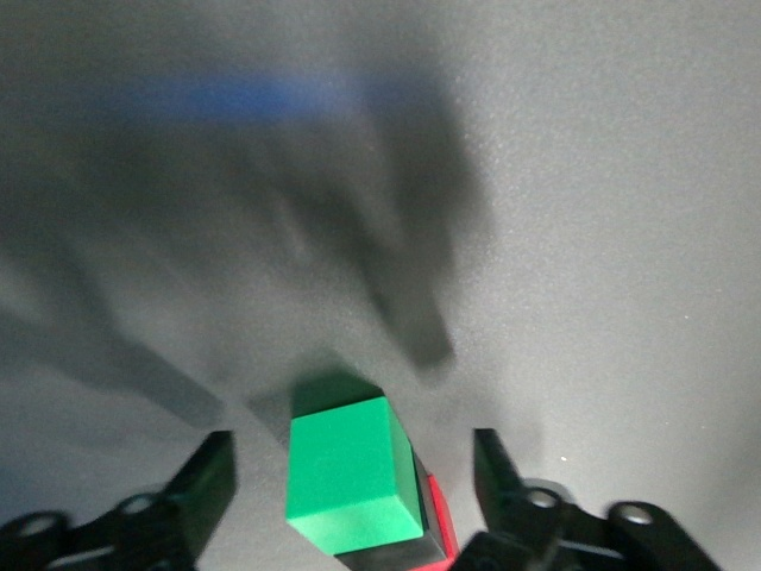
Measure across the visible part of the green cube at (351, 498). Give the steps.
True span ≈ 4.3 cm
Opposite edges: (334, 410), (361, 549)
Span in pixels = √((361 − 334)² + (549 − 410)²) = 142 px
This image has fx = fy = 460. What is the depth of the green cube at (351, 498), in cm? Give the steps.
Distance from the camera = focal length × true span ÷ span in pixels = 460 × 4.3 ÷ 142 = 13.9 cm
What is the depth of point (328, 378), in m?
0.150
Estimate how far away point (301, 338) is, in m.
0.137
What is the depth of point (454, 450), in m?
0.192
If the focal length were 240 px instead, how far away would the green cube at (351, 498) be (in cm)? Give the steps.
Distance from the camera = focal length × true span ÷ span in pixels = 240 × 4.3 ÷ 142 = 7.3 cm
